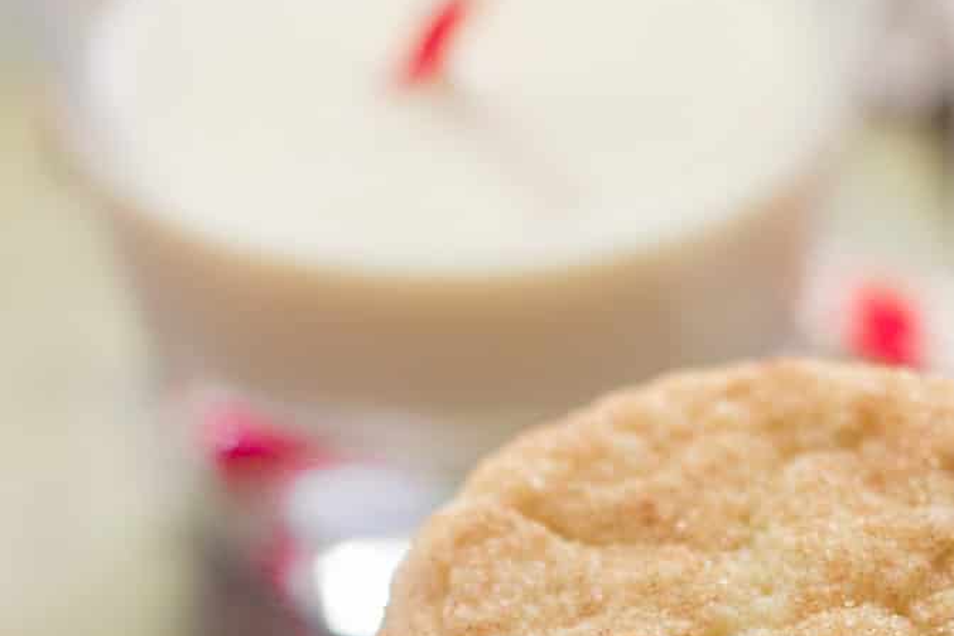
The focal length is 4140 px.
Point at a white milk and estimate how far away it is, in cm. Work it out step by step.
Pixel: (481, 171)
Endpoints: (98, 171), (826, 125)
Size in the image = √((826 − 98)² + (171 − 125)²) = 729 px
Actual size ≈ 8.6 cm
Distance from the camera = focal length × actual size / size in the image = 4140 × 8.6 / 729 = 48.8 cm
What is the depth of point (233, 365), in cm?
49.7
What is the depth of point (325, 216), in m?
0.476
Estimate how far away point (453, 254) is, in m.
0.472
